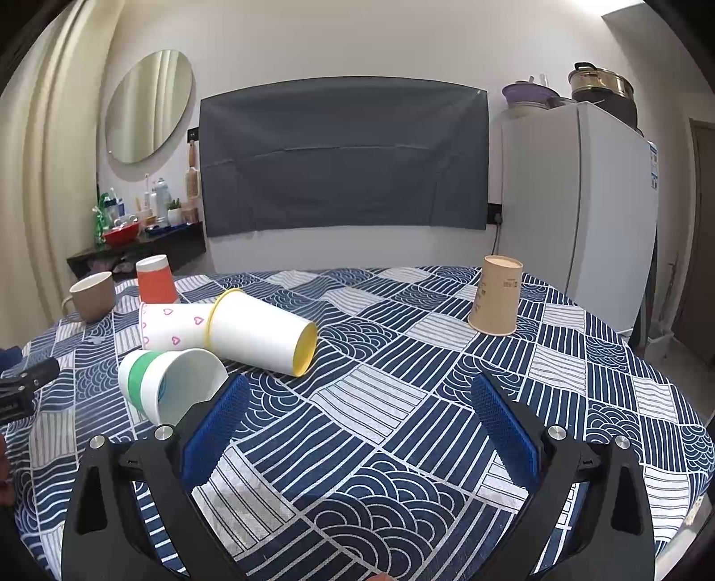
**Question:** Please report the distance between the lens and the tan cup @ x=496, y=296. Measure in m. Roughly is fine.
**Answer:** 0.30 m

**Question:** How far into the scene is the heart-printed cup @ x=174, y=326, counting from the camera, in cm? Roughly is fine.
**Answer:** 23 cm

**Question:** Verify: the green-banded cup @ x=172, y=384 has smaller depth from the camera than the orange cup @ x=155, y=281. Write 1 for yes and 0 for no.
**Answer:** 1

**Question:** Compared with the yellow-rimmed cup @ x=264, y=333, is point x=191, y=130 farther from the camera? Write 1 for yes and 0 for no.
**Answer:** 1

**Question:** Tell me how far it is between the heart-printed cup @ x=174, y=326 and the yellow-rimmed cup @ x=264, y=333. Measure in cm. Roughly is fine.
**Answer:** 10 cm

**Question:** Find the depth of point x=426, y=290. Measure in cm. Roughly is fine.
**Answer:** 45 cm

